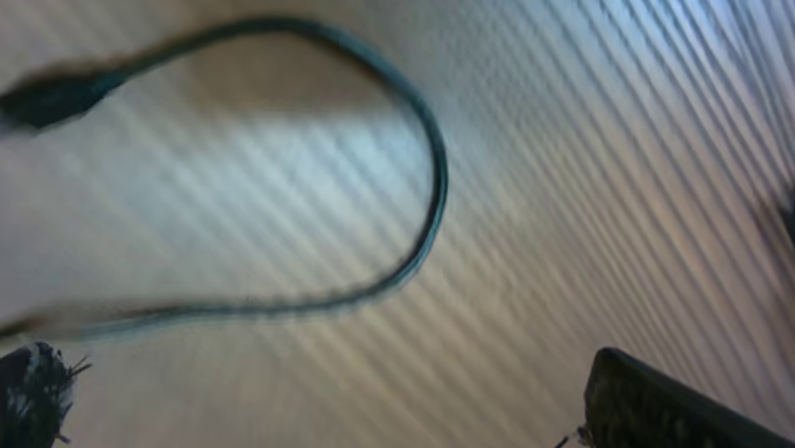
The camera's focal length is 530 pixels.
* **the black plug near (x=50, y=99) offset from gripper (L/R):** Left 9.3 cm
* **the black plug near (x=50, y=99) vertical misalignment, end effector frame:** Up 2.5 cm
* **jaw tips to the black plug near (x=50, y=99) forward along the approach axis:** 9.3 cm
